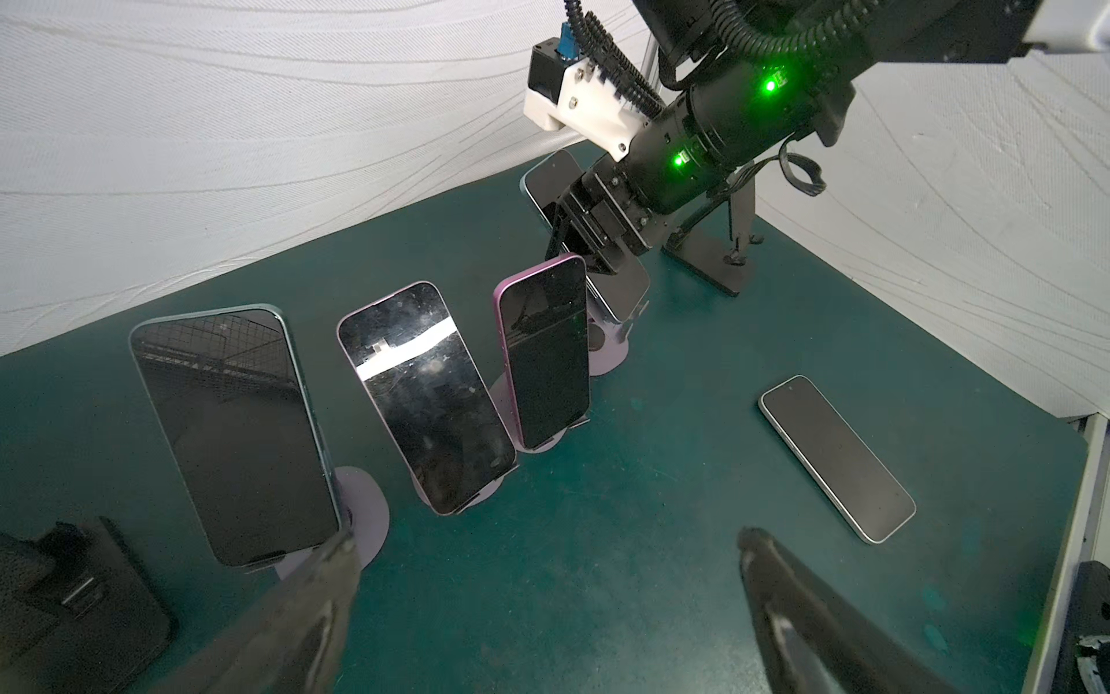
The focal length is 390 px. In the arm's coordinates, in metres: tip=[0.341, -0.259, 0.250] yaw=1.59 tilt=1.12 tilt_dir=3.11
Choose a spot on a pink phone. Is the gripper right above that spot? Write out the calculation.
Pink phone: at (537, 297)
Spot straight below the gripper: (507, 623)
Error right in the image ≈ 0.006 m
Error up in the image ≈ 0.157 m
Image right, in the arm's axes = (cos(yaw), sin(yaw)) = (cos(1.59), sin(1.59)) = (-0.019, 1.000)
Image up, in the arm's axes = (-sin(yaw), cos(yaw)) = (-1.000, -0.019)
Move = error right × image right + error up × image up = 0.006 × (-0.019, 1.000) + 0.157 × (-1.000, -0.019) = (-0.157, 0.003) m
Target = tip + move = (0.341, -0.259) + (-0.157, 0.003) = (0.184, -0.256) m
Distance to move = √((-0.157)² + 0.003²) = 0.157 m
Lined up (within 0.02 m)? 0.157 ≥ 0.02, so no
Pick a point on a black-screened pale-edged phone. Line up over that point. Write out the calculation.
Black-screened pale-edged phone: at (873, 502)
Spot straight below the gripper: (507, 623)
Error right in the image ≈ 0.332 m
Error up in the image ≈ 0.083 m
Image right, in the arm's axes = (cos(yaw), sin(yaw)) = (cos(1.59), sin(1.59)) = (-0.019, 1.000)
Image up, in the arm's axes = (-sin(yaw), cos(yaw)) = (-1.000, -0.019)
Move = error right × image right + error up × image up = 0.332 × (-0.019, 1.000) + 0.083 × (-1.000, -0.019) = (-0.089, 0.330) m
Target = tip + move = (0.341, -0.259) + (-0.089, 0.330) = (0.252, 0.071) m
Distance to move = √((-0.089)² + 0.330²) = 0.342 m
Already lined up (within 0.02 m)? 0.342 ≥ 0.02, so no
